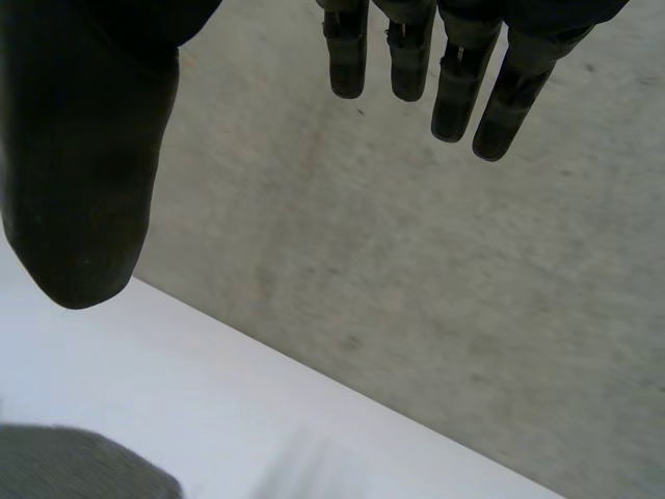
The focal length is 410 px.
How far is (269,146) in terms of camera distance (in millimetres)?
703

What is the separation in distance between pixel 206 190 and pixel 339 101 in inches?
11.09

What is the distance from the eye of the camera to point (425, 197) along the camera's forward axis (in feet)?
2.118

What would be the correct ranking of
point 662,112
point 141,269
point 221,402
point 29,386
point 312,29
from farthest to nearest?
point 141,269 > point 312,29 > point 662,112 > point 221,402 > point 29,386

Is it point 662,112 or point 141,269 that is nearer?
point 662,112

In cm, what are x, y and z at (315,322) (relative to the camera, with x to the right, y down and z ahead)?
(-2.3, 13.0, 69.7)

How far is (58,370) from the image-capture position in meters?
0.429

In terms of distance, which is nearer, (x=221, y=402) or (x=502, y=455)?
(x=221, y=402)

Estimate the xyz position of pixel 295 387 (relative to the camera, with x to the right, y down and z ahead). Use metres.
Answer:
(-0.049, 0.210, 0.608)

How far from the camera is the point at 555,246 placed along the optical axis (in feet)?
1.979

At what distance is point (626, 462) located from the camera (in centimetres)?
59.2

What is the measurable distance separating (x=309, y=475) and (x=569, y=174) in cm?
53.7

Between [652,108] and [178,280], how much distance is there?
795 millimetres

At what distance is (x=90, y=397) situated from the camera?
409mm

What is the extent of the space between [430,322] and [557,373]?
198 mm

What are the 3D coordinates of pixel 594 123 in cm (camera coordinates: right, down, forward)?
(38.3, -17.7, 58.4)

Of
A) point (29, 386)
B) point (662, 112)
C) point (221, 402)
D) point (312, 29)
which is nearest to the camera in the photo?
point (29, 386)

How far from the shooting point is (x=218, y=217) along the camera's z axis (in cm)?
73.1

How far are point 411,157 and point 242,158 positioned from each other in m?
0.290

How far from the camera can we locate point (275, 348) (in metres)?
0.713

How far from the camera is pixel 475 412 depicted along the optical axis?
0.640 metres

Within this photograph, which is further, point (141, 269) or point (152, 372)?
point (141, 269)

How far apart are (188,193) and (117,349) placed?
322 mm
